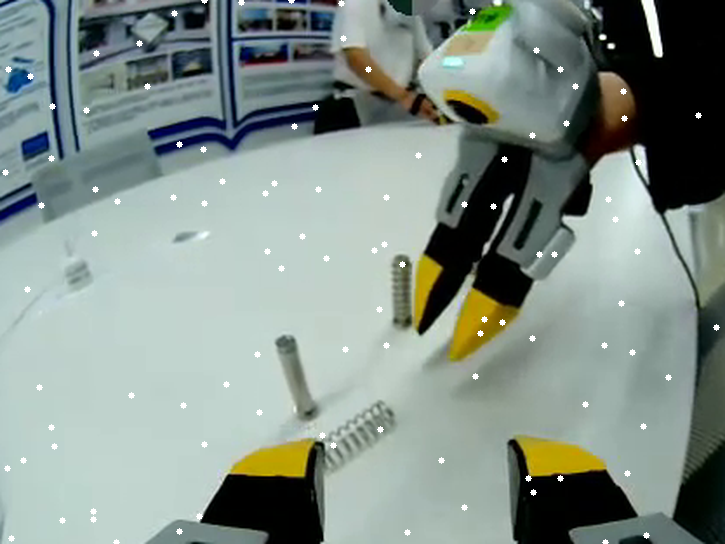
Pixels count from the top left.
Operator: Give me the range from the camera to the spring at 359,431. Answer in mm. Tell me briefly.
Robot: Depth: 199 millimetres.
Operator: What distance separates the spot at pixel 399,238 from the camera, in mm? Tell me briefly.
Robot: About 438 millimetres.
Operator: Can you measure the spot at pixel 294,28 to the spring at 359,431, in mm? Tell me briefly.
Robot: It comes to 2662 millimetres.
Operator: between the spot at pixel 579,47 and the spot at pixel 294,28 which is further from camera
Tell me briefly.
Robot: the spot at pixel 294,28
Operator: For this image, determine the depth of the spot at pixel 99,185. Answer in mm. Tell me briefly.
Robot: That's 855 millimetres.
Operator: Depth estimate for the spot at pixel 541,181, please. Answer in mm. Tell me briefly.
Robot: Approximately 166 millimetres.
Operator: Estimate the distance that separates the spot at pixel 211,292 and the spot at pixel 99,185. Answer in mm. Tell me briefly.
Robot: 837 millimetres or so.
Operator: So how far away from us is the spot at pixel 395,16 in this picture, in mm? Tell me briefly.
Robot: Maybe 1253 millimetres.
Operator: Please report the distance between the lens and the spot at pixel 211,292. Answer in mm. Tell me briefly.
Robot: Its depth is about 358 millimetres.
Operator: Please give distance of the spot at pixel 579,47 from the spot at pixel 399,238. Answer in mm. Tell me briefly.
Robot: Straight line: 332 millimetres.
